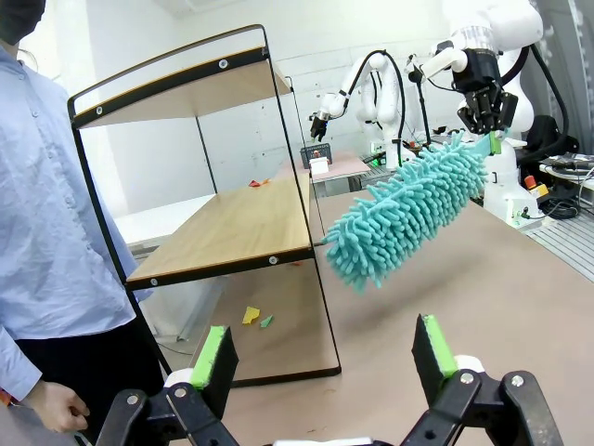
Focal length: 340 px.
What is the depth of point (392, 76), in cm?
178.6
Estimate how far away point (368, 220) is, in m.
0.397
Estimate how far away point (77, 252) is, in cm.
47.8
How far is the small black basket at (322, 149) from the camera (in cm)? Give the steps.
Actual span ≈ 19.8 cm
Edges: (302, 159), (331, 152)
Span in the image = sqrt((331 - 302)^2 + (159 - 152)^2) = 30 px
Distance = focal length * actual span / span in the image = 340 * 19.8 / 30 = 224.4 cm
